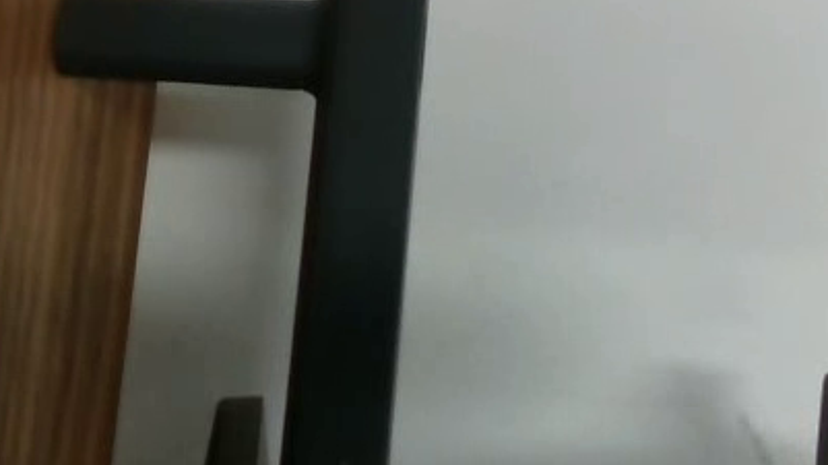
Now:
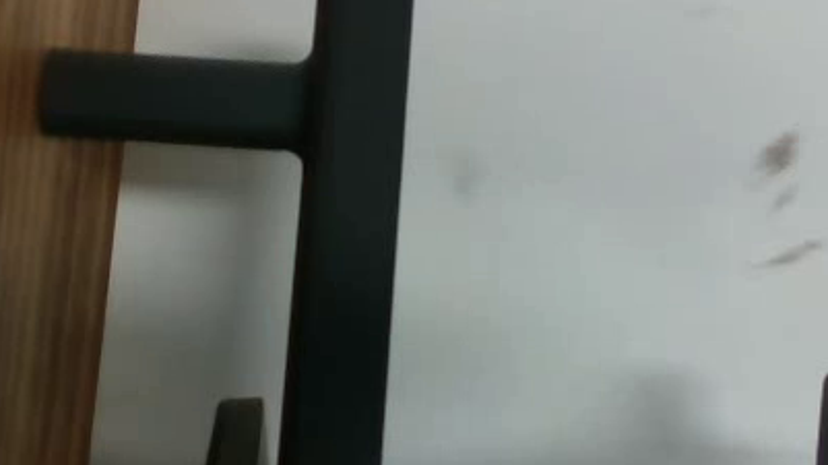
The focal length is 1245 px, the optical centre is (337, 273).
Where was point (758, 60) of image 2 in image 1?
out of view
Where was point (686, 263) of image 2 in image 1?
out of view
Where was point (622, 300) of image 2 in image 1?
out of view
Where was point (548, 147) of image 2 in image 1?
out of view
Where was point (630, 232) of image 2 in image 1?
out of view
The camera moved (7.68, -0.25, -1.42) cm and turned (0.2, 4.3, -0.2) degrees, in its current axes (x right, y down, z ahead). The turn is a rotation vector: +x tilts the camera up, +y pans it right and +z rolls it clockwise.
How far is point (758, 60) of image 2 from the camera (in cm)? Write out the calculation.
Same point in image 1: out of view, so can't triangulate
Depth by eye ~ 24.1 cm
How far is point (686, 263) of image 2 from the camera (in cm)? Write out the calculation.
Same point in image 1: out of view, so can't triangulate
Depth by eye ~ 23.7 cm
